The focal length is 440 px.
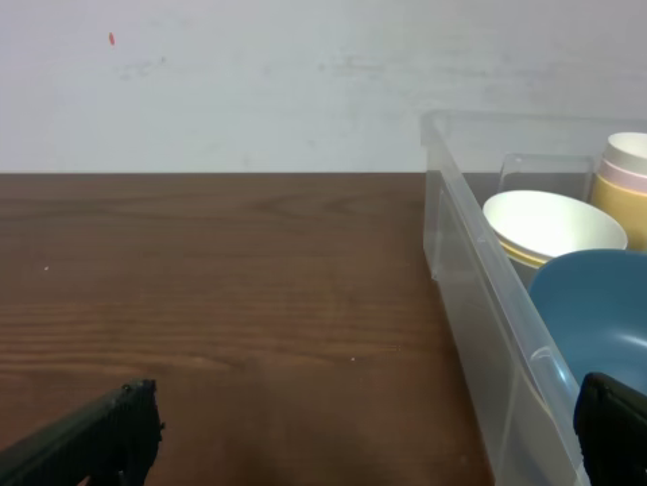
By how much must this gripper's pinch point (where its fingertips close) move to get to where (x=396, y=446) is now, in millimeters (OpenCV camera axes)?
(39, 93, 174)

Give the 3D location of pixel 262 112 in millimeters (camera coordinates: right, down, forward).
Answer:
(-76, -164, 561)

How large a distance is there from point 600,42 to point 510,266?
507 mm

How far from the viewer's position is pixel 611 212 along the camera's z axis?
1.223 ft

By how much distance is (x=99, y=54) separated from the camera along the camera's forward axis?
1.725ft

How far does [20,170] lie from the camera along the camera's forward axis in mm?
600

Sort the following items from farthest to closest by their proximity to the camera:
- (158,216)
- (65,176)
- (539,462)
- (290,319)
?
(65,176)
(158,216)
(290,319)
(539,462)

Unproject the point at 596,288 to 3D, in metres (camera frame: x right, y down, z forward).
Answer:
(0.182, 0.030, 0.276)

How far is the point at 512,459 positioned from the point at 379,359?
14.1 centimetres

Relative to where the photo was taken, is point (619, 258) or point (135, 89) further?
point (135, 89)

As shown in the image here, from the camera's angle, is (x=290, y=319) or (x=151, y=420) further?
(x=290, y=319)

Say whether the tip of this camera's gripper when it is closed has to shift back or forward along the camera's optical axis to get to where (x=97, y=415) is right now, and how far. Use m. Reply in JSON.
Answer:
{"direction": "back", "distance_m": 0.017}

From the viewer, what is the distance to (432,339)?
347 mm

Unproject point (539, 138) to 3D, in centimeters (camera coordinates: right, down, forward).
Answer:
(21.0, -10.1, 40.7)

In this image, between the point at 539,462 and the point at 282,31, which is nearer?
the point at 539,462

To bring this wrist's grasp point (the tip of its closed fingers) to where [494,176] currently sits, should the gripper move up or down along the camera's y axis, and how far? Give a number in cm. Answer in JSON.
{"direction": "up", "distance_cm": 10.1}

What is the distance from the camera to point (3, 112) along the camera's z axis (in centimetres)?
55.9

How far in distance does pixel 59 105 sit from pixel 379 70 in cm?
39.2

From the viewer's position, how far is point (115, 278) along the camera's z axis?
413 mm

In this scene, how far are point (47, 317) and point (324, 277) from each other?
229mm

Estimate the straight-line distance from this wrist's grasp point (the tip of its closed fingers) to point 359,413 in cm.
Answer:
21.1

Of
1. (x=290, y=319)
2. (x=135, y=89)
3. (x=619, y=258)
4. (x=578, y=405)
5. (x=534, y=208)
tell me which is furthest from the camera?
(x=135, y=89)

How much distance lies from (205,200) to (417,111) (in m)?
0.291

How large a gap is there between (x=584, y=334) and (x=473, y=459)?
0.112 metres

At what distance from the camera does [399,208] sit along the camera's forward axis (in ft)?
1.733

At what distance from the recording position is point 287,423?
284mm

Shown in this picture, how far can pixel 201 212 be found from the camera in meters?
0.520
